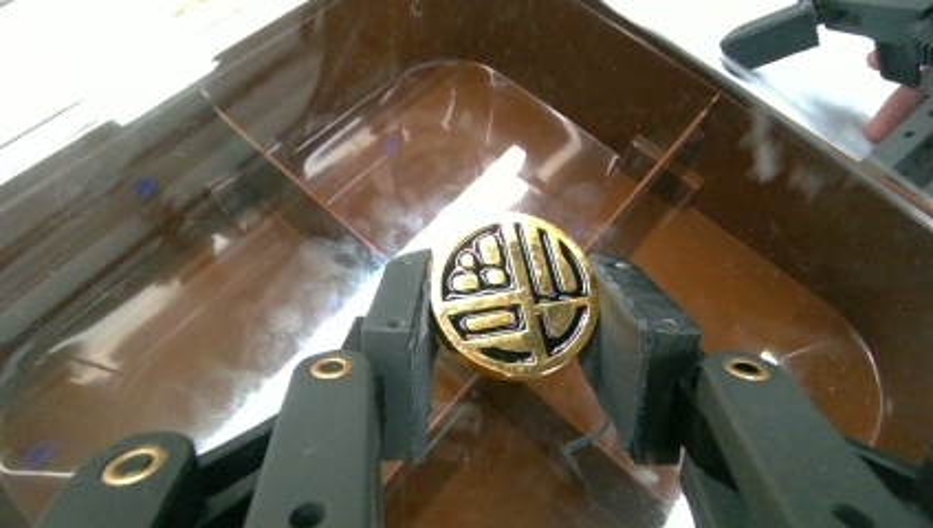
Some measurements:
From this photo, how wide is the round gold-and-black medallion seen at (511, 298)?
1.2 inches
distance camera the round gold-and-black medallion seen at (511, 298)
3.4 inches
